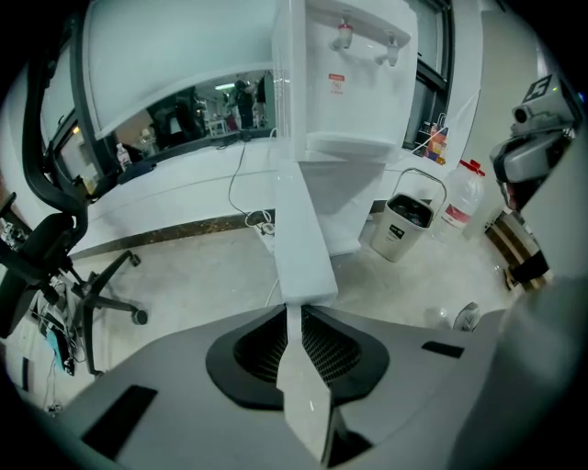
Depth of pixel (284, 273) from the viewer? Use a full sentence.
The camera sees pixel (284, 273) at a depth of 116 millimeters.

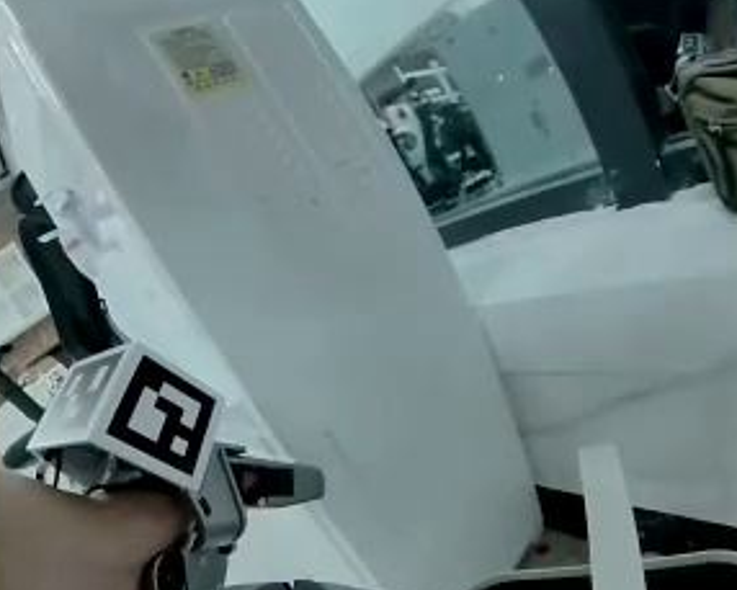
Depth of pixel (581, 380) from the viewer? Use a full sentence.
The camera sees pixel (581, 380) at a depth of 403 millimeters.

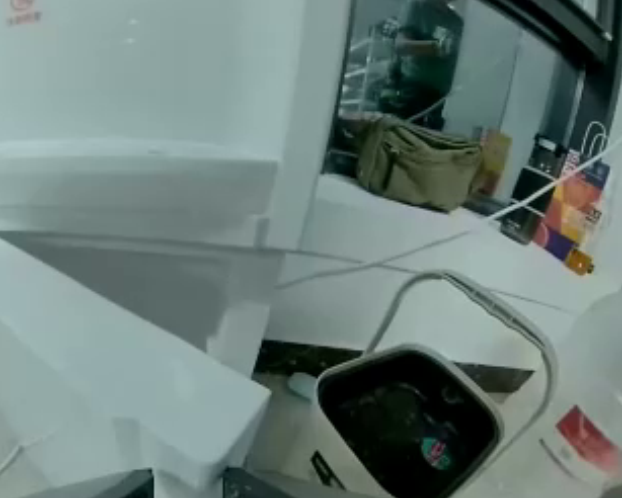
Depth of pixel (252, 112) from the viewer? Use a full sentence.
The camera sees pixel (252, 112) at a depth of 191 millimeters.

